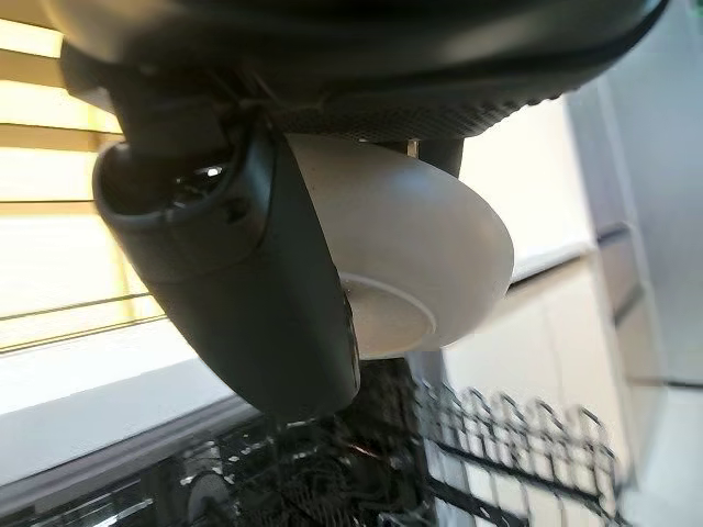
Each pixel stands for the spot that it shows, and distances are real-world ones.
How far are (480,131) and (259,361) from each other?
76 millimetres

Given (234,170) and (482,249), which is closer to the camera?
(234,170)

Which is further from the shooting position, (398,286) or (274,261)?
(398,286)

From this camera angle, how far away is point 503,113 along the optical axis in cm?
6.9

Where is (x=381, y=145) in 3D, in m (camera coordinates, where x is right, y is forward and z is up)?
(0.009, 0.089, 0.034)

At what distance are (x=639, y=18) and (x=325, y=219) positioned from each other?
2.67 inches

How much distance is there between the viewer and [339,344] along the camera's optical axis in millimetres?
81

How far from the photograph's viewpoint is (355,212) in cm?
9.2

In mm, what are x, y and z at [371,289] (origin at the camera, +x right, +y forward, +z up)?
(7, 107, -5)

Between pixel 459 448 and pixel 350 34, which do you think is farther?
pixel 459 448

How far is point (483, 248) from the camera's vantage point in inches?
4.03

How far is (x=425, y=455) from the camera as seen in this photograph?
0.491m

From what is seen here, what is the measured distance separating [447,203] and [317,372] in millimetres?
59

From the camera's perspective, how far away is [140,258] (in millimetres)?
56

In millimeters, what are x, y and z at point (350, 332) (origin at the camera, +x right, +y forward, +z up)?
(0, 87, -15)

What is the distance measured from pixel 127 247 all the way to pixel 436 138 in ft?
0.247

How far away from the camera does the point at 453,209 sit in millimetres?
97

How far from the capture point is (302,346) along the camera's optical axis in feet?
0.242

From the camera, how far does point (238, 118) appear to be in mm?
51

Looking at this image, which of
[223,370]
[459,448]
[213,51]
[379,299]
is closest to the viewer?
[213,51]

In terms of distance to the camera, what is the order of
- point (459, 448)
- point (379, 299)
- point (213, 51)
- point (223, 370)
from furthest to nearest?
point (459, 448)
point (379, 299)
point (223, 370)
point (213, 51)

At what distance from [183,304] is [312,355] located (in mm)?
29

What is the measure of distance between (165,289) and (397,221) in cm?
6.1
